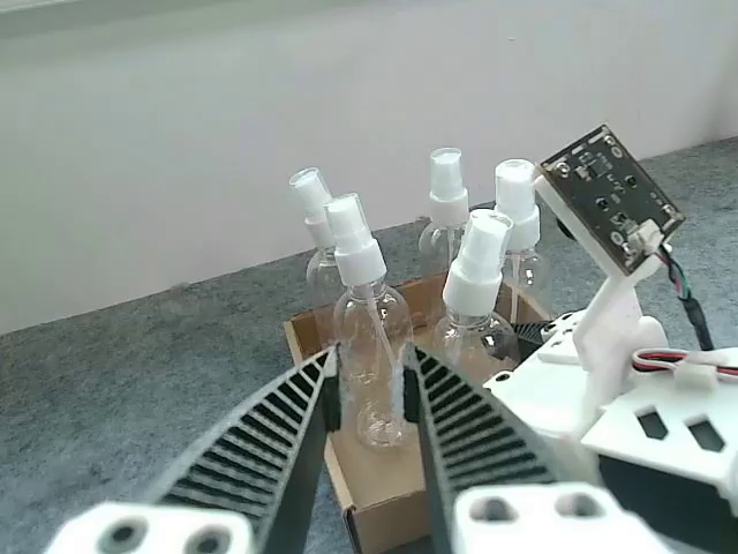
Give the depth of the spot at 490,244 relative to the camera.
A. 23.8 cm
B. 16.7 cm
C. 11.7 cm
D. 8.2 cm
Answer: A
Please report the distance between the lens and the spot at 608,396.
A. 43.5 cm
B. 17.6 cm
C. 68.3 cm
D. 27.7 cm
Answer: B
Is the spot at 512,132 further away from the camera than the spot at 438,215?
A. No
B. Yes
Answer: B
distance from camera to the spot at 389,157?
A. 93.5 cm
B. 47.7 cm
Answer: B
